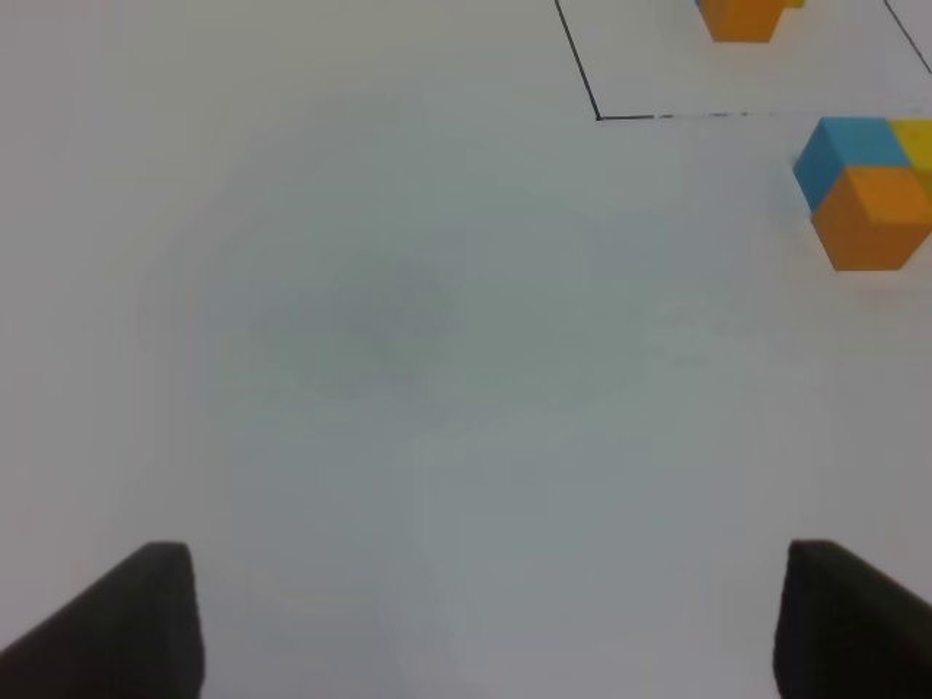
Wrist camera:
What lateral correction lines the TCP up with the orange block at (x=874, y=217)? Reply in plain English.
Compared with the fingertips, the orange block at (x=874, y=217) sits off to the side by 0.199 m right.
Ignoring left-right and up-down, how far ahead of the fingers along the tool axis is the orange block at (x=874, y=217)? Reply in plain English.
Along the tool axis, the orange block at (x=874, y=217) sits beyond the tool tip by 0.334 m.
